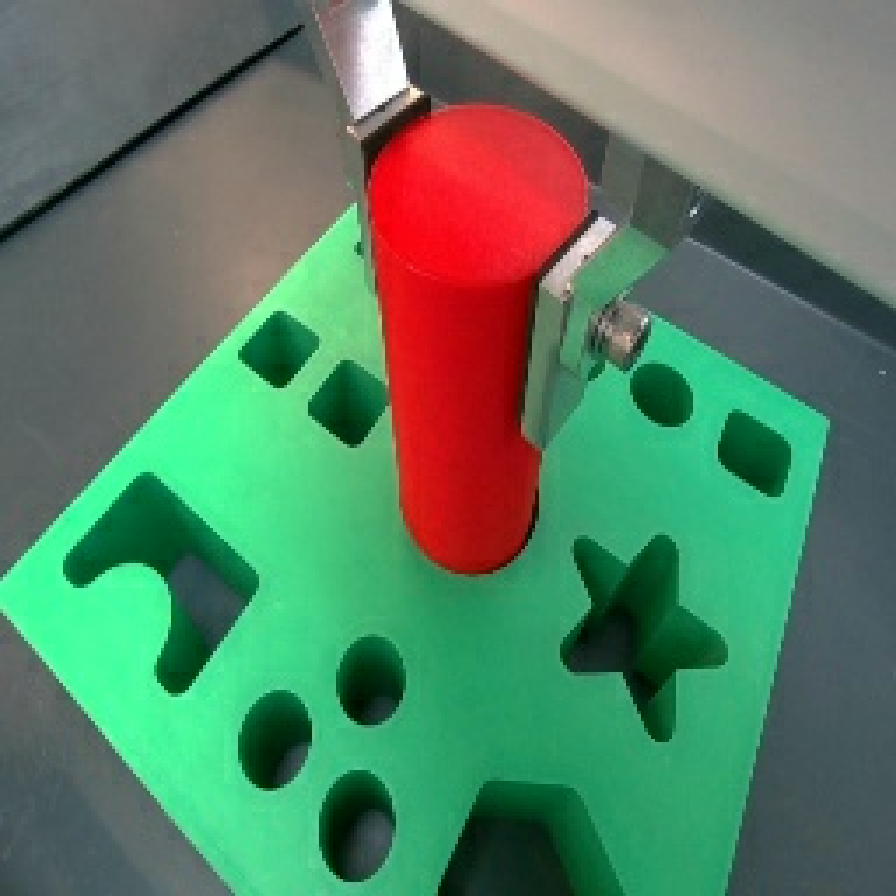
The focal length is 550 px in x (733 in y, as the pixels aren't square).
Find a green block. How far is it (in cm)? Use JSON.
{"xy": [677, 502], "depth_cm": 20.7}
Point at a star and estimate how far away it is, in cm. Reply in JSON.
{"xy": [635, 624], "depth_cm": 23.1}
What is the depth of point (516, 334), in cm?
12.6
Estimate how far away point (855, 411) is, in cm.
29.4
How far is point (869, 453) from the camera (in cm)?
28.3
